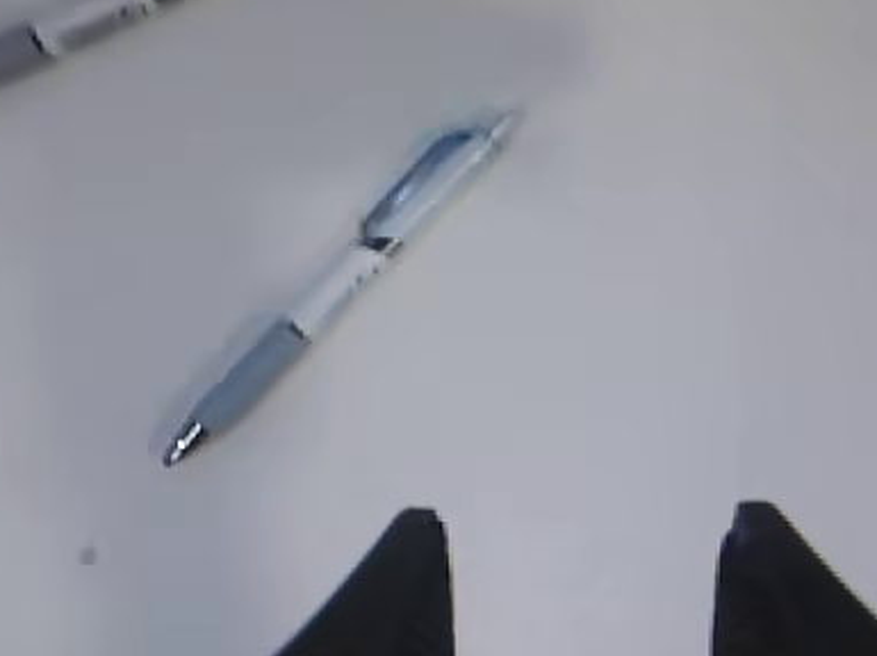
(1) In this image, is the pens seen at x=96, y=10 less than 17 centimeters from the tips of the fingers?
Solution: no
